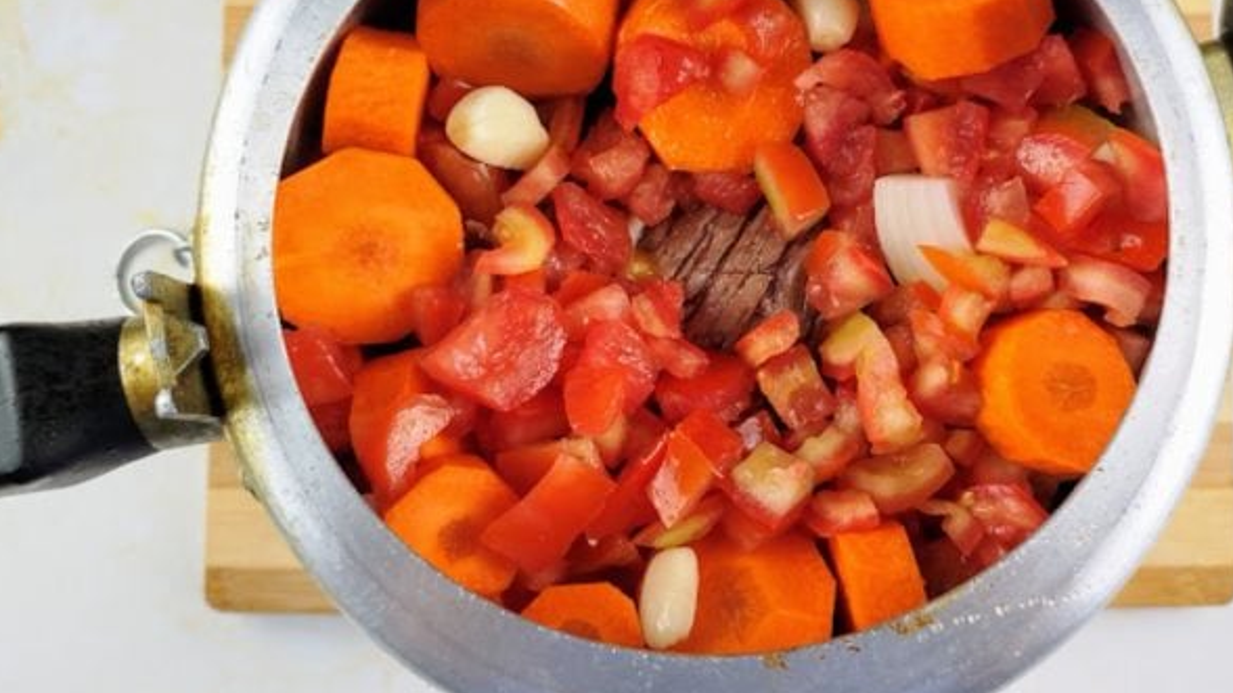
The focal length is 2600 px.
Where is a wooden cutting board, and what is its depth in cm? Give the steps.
Pixel: (1160, 578)
Endpoints: (222, 444), (1227, 428)
Apparent span = √((1227 - 222)² + (444 - 428)²) = 1005 px
Real span ≈ 26.7 cm
Distance from the camera = focal length × real span / apparent span = 2600 × 26.7 / 1005 = 69.1 cm
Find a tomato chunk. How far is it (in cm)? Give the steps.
Pixel: (501, 350)
Endpoints: (438, 382), (562, 321)
Apparent span = √((562 - 438)² + (382 - 321)²) = 138 px
Real span ≈ 3.0 cm
Distance from the camera = focal length × real span / apparent span = 2600 × 3.0 / 138 = 56.5 cm
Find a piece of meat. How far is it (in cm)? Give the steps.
Pixel: (731, 271)
Endpoints: (643, 235), (815, 315)
Apparent span = √((815 - 643)² + (315 - 235)²) = 190 px
Real span ≈ 4.4 cm
Distance from the camera = focal length × real span / apparent span = 2600 × 4.4 / 190 = 60.2 cm
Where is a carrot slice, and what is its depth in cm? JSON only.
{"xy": [518, 1], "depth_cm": 57.3}
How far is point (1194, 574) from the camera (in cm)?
69.4
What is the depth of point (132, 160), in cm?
72.4
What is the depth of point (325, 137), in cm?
57.7
